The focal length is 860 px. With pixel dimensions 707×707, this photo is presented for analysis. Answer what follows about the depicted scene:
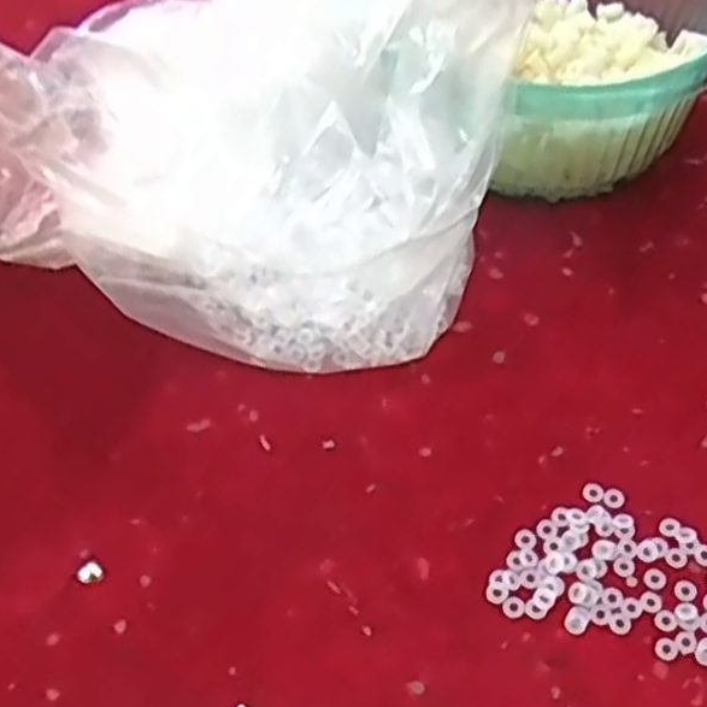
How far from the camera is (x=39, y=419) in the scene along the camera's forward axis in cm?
42.9

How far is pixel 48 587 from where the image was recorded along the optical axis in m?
0.378

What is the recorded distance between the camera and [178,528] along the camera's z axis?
0.389 m

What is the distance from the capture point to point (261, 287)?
425mm

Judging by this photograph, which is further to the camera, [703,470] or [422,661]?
[703,470]

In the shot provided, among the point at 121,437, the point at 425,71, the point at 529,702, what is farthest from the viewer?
the point at 121,437

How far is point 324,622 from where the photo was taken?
0.356 m

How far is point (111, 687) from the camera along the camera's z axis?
0.347 meters

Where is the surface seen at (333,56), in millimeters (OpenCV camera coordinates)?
(-5, -123, 399)

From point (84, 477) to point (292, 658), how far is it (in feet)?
0.429

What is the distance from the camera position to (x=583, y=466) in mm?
389

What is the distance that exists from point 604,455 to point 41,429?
0.860ft

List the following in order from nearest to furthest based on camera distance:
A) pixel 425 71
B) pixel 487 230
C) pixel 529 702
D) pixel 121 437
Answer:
pixel 529 702, pixel 425 71, pixel 121 437, pixel 487 230

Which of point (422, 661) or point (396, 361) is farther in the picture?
point (396, 361)

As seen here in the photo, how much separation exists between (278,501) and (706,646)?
198mm

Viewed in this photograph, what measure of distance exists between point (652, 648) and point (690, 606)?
0.026 m

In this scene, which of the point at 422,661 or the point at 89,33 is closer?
the point at 422,661

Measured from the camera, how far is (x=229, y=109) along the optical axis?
0.425 metres

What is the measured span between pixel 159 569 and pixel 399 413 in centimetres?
12.9

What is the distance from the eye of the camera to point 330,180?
0.400 m

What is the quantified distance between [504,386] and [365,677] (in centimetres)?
15.9

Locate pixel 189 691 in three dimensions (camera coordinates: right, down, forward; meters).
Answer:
(-0.065, 0.137, 0.343)

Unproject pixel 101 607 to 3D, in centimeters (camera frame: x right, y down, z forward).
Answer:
(-10.4, 10.9, 37.0)
